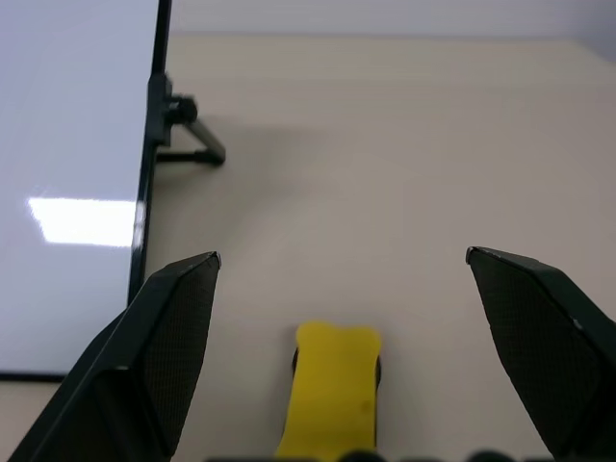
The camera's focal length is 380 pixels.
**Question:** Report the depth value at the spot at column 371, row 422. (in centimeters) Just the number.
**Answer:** 14

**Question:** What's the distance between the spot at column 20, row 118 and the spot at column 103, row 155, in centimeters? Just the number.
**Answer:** 4

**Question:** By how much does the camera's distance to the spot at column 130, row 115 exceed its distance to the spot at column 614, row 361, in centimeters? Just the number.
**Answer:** 12

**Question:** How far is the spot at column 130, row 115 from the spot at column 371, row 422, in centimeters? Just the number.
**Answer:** 17

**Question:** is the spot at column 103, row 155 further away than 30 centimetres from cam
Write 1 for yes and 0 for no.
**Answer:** 0

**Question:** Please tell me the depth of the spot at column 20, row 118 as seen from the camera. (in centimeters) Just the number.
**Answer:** 17

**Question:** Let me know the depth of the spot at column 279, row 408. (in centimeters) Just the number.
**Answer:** 15

